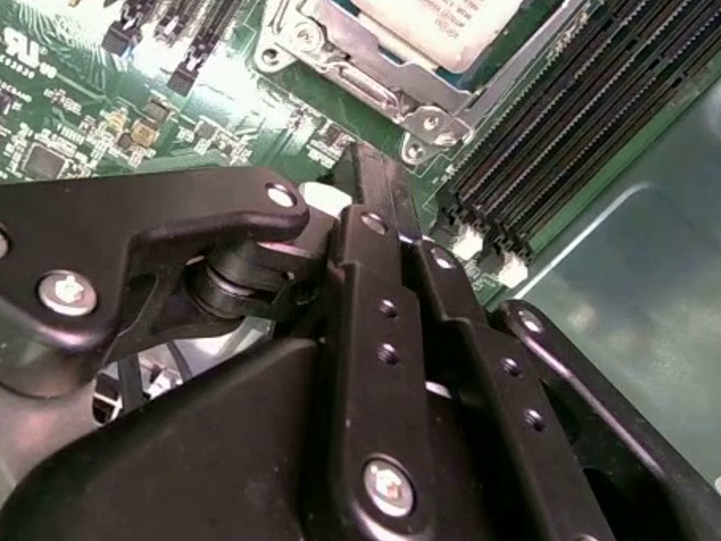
(1) Check whether the distance from the camera to pixel column 269, row 24 is below 44 centimetres.
Solution: Yes
(2) does pixel column 420, row 264 sit further than 20 centimetres away from the lens
Solution: No
(3) Please tell me whether pixel column 161, row 433 or pixel column 24, row 161 is farther from the camera.
Solution: Pixel column 24, row 161 lies farther out.
(4) what depth is pixel column 427, row 503 at
Answer in cm.
Solution: It's roughly 7 centimetres from the lens.
(5) What distance separates pixel column 420, row 264 from pixel column 269, row 24 in cm?
Solution: 10 centimetres
(6) If I drew a straight line from pixel column 370, row 362 to pixel column 161, row 433, how long would it be in cm?
Solution: About 3 centimetres, straight-line.
(7) How far back from the lens is pixel column 186, row 487 in cm?
Solution: That's 6 centimetres.
